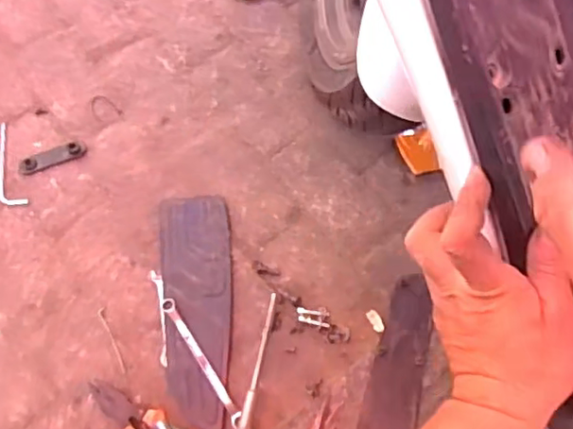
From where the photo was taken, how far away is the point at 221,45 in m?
1.00

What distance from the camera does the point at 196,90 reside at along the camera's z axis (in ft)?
3.18

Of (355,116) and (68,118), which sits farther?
(68,118)

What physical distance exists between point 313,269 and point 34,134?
1.555 ft

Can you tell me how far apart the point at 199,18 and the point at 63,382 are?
1.993 ft

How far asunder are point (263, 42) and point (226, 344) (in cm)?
49.5

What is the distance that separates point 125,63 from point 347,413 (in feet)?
2.10

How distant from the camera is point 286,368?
778mm

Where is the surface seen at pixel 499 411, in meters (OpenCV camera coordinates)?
(0.128, 0.119, 0.353)

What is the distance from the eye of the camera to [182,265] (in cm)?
83.1

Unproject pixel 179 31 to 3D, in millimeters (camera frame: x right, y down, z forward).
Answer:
(-175, -299, 1012)

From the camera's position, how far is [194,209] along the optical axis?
34.14 inches

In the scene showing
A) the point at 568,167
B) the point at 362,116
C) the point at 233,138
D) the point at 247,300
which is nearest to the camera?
the point at 568,167

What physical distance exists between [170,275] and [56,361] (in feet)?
0.60

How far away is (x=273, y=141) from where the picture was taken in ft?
3.02

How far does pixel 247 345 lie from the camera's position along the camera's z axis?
0.79 metres

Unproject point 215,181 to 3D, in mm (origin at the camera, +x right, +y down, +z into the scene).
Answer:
(-105, -48, 899)

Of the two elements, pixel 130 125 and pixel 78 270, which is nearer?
pixel 78 270

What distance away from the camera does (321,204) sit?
88.1 cm

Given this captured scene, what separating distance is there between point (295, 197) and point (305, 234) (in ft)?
0.20

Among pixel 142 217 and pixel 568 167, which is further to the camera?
pixel 142 217

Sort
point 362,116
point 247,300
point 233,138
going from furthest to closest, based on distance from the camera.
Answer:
point 233,138 > point 247,300 > point 362,116

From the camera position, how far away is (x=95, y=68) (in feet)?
3.22
